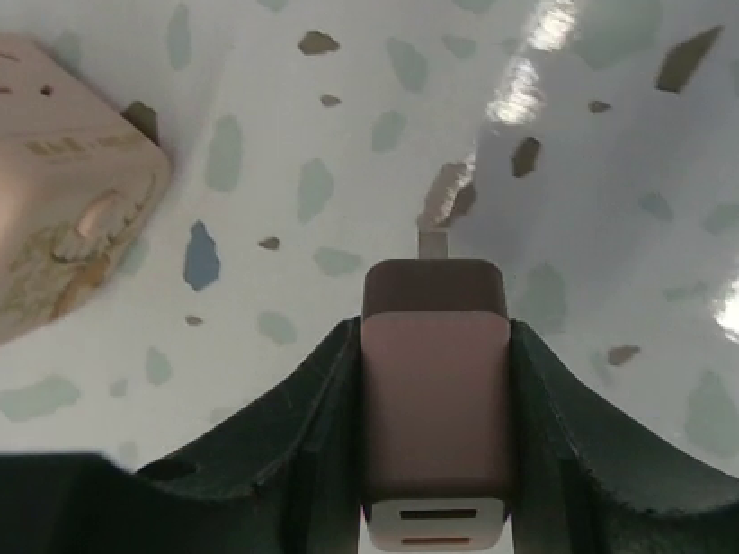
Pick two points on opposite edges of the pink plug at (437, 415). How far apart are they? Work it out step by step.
True size ≈ 5.3 cm
Edges: (436, 259), (439, 548)
Size in pixels = √((439 - 436)² + (548 - 259)²) = 289 px
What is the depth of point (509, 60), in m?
0.17
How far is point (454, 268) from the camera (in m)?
0.14
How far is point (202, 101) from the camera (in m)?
0.19
